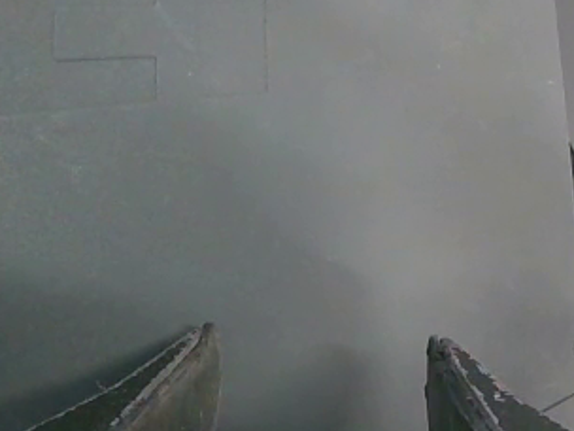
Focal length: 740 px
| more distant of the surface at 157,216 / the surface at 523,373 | the surface at 523,373 |
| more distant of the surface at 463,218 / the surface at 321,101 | the surface at 463,218 |
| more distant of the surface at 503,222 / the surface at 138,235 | the surface at 503,222 |
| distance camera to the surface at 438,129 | 196 mm |
